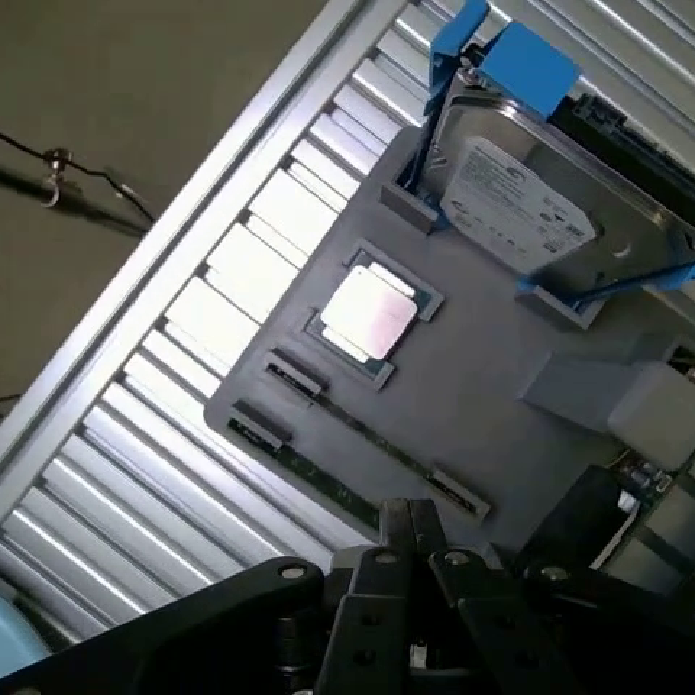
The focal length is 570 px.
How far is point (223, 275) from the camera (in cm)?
33.3
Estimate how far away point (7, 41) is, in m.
1.20
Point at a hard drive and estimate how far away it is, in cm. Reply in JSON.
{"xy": [540, 188], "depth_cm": 20.7}
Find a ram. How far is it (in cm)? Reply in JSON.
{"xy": [378, 443], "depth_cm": 32.3}
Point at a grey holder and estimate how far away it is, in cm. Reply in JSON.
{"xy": [481, 369], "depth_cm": 32.3}
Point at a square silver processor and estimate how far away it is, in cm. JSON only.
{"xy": [368, 312], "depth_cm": 30.9}
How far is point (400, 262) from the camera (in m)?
0.32
